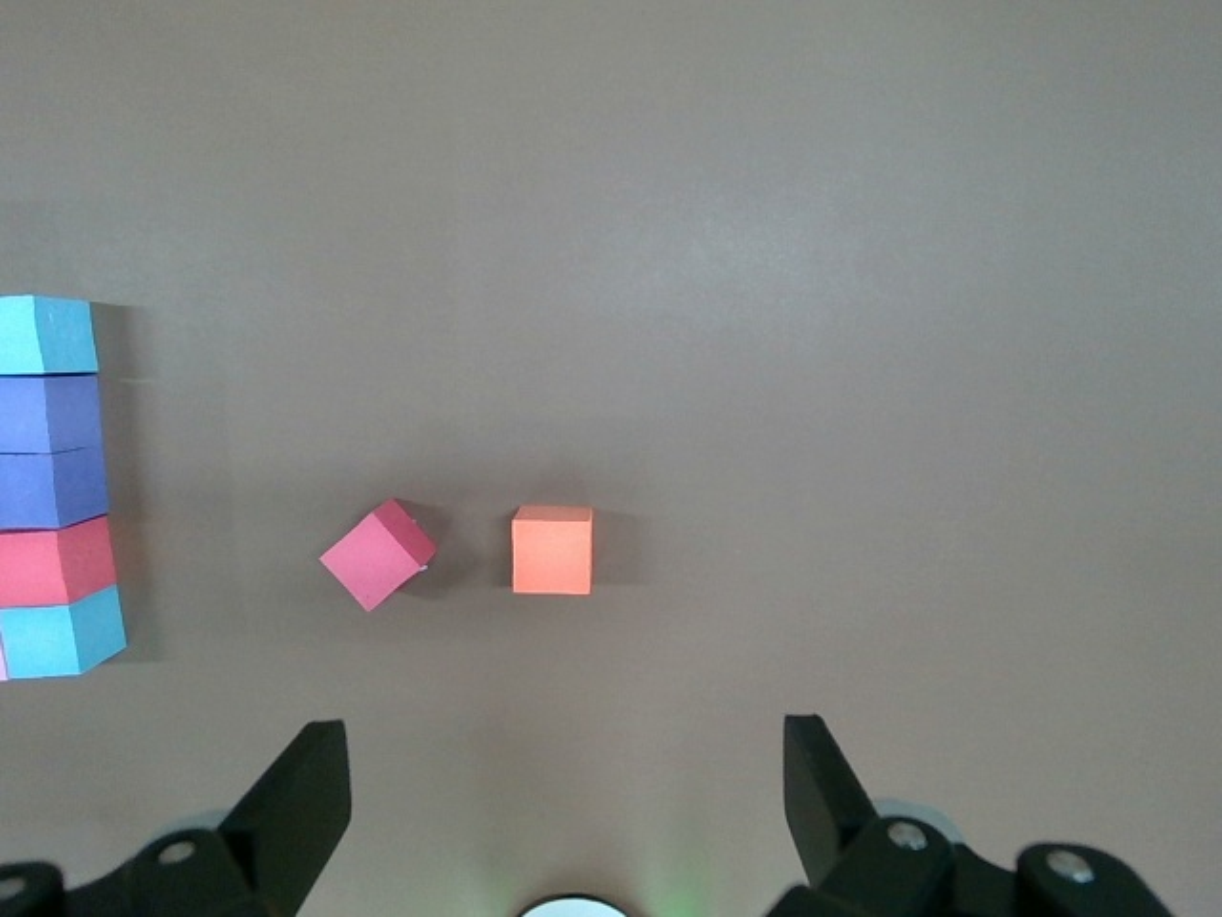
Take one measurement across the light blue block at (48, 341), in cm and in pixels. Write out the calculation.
Actual span: about 5.8 cm
Edge pixels: (48, 298), (48, 373)
Span in pixels = 373 - 298 = 75 px
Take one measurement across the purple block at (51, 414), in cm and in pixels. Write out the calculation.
Actual span: about 5.9 cm
Edge pixels: (51, 377), (51, 451)
Span in pixels = 451 - 377 = 74 px
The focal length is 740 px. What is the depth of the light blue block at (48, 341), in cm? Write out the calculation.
Distance = focal length * actual span / span in pixels = 740 * 5.8 / 75 = 57.2 cm
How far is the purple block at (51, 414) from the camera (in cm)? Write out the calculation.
Distance = focal length * actual span / span in pixels = 740 * 5.9 / 74 = 59.0 cm
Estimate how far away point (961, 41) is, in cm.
58.2
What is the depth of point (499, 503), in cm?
64.1
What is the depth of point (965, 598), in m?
0.652
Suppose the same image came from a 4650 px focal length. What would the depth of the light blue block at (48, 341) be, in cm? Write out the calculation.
Distance = focal length * actual span / span in pixels = 4650 * 5.8 / 75 = 359.6 cm
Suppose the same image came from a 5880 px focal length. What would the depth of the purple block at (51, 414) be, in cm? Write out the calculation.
Distance = focal length * actual span / span in pixels = 5880 * 5.9 / 74 = 468.8 cm
